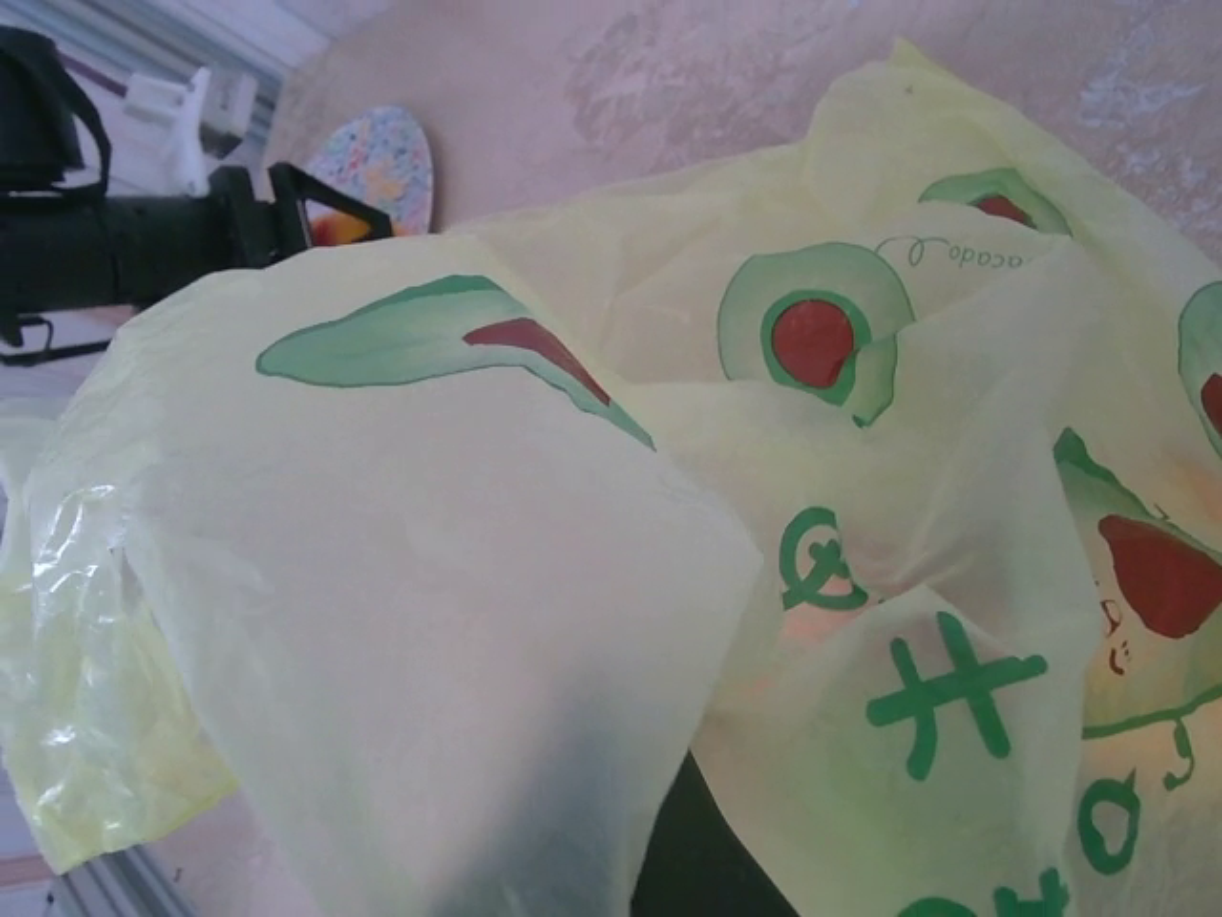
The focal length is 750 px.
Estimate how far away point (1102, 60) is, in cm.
24.6
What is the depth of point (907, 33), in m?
0.295
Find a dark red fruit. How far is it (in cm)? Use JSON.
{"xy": [1169, 577], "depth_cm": 18.0}
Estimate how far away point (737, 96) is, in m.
0.347
